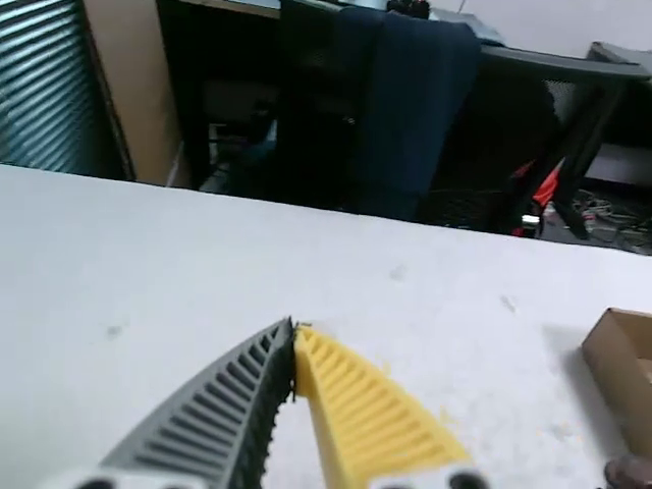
When the spot at 592,26 and the spot at 525,86 are compared by distance to the camera, the closer is the spot at 525,86.
The spot at 179,441 sits 8 cm from the camera.
The range from the camera to the spot at 527,201 is 72 cm.
The Euclidean distance from the spot at 592,26 to the spot at 521,29 measures 28 cm.
The camera is separated from the spot at 521,29 by 171 cm.
